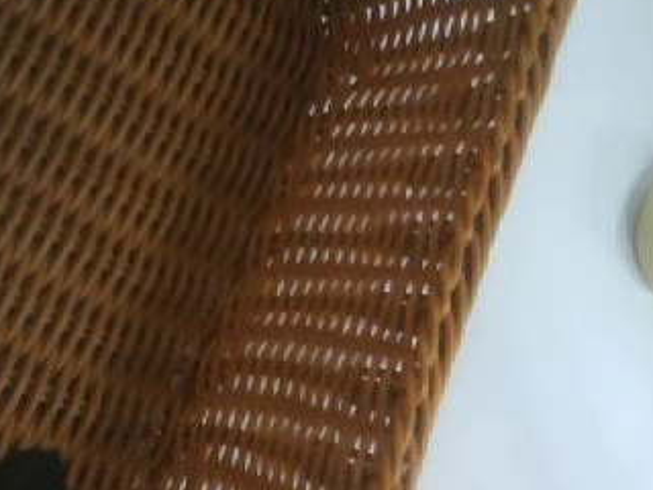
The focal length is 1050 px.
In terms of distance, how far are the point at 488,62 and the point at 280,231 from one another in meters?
0.086

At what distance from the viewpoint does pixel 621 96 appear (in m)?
0.482

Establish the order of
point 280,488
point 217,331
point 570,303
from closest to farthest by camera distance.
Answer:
1. point 280,488
2. point 217,331
3. point 570,303

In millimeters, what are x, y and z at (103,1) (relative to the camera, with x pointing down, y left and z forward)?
(-73, 66, 325)

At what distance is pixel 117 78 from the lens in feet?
1.071

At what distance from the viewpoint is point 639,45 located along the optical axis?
0.491m

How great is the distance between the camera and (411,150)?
33.2 centimetres

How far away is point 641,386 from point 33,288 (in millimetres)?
293

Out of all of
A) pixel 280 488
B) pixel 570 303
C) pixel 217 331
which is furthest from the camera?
pixel 570 303

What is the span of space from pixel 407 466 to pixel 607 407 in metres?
0.217

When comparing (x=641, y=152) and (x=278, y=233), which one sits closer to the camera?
(x=278, y=233)

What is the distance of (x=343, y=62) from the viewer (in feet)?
1.206

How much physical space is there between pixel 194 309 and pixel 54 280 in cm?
4.6

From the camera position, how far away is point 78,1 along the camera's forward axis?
32.1cm

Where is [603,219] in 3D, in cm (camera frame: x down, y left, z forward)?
(-1.2, -12.5, 47.2)

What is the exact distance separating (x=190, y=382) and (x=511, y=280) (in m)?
0.161

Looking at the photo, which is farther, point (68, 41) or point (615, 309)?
point (615, 309)

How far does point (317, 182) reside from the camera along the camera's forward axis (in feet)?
1.149

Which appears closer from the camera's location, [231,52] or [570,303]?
[231,52]

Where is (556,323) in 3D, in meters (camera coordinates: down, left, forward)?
(0.034, -0.100, 0.453)

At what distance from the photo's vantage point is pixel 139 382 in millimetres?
327

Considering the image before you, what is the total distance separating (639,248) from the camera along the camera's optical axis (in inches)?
18.91

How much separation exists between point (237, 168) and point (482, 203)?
0.090 meters
